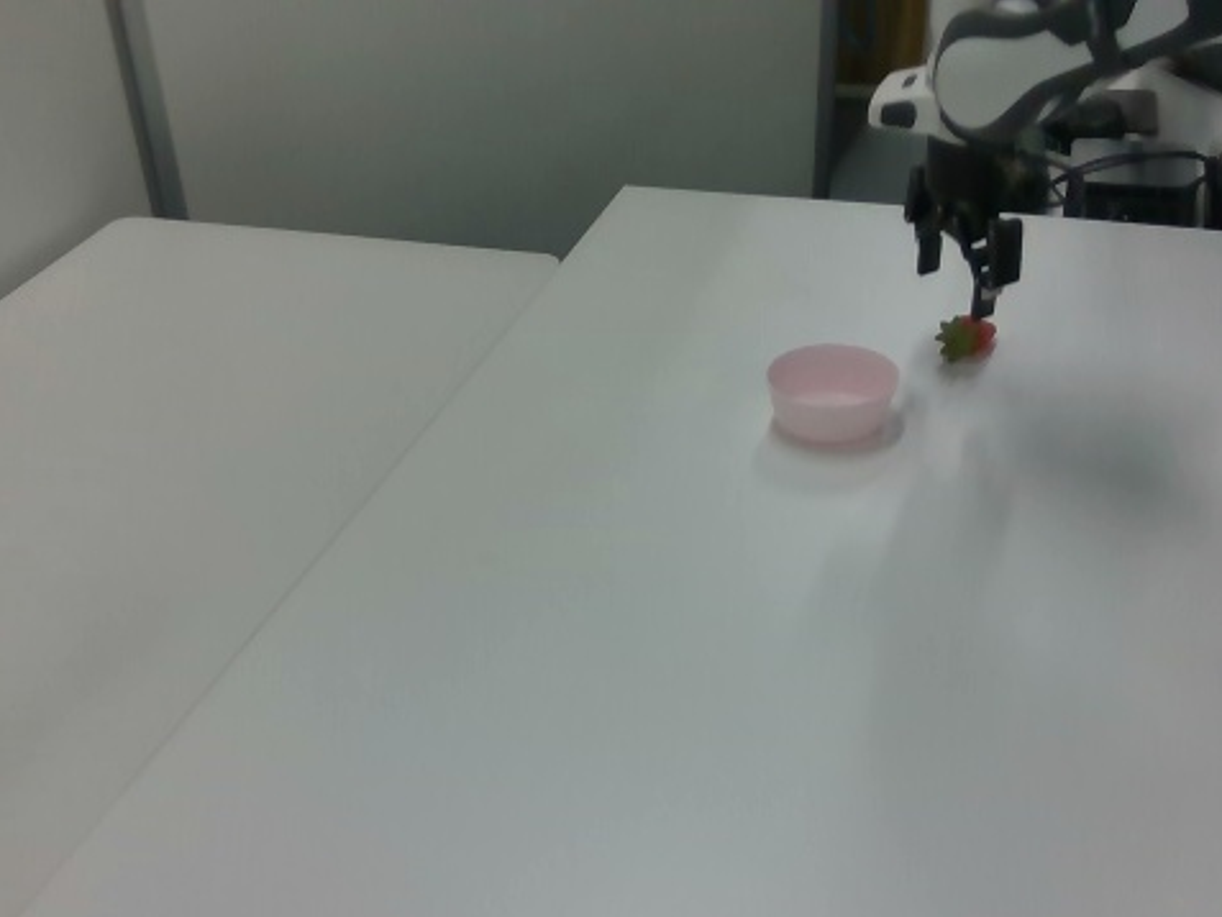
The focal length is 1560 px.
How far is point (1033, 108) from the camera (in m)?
1.159
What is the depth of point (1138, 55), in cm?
107.9
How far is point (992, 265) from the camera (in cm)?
137.4
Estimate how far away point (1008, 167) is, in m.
1.359
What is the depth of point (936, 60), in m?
1.197
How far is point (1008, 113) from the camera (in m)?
1.169
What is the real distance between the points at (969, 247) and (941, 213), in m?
0.047
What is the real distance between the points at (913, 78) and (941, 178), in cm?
8.9
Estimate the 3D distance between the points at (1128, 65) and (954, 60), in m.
0.135
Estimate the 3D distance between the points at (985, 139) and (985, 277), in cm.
21.4
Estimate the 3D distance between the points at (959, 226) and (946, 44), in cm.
23.6
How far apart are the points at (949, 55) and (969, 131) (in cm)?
6.0
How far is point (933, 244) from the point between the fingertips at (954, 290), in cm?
5.0
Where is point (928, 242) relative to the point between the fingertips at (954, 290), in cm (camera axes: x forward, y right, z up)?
0.8, -2.2, 4.8
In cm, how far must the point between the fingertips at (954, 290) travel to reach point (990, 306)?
5.7
